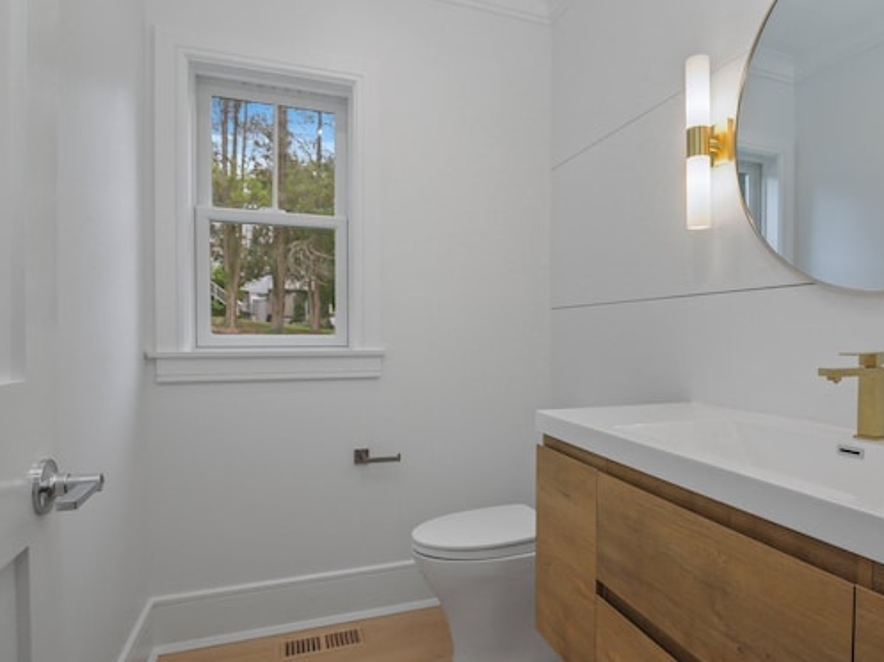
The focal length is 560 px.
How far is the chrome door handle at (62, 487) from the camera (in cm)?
69.7
